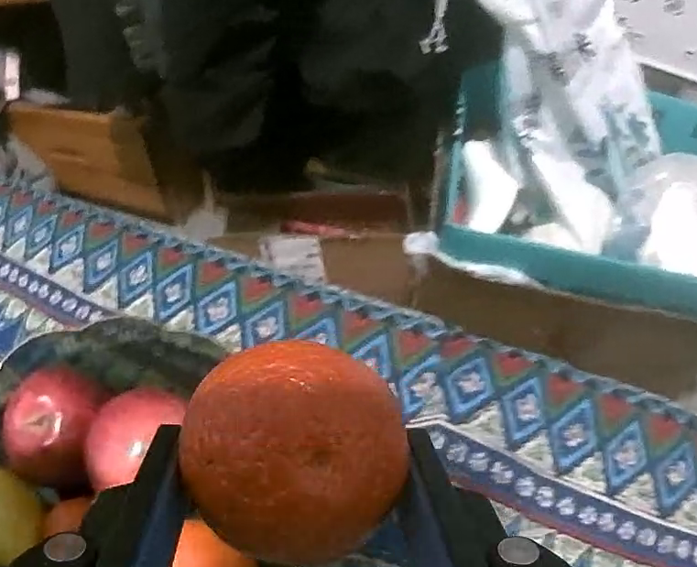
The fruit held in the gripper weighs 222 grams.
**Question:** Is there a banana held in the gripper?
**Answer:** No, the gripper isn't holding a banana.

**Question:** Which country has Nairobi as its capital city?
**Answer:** Nairobi is the capital of Kenya.

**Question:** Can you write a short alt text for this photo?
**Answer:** A gripper holds a round orange fruit above a patterned cloth, beside a bowl of fruit.

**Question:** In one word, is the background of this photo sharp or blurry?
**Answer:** Blurry

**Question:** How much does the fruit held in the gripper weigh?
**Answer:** It weighs 222 grams.

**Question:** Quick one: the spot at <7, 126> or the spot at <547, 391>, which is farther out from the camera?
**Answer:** The spot at <7, 126>.

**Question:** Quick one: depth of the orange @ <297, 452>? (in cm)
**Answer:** 9.0 cm.

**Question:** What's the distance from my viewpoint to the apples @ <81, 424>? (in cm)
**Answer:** 27.9 cm.

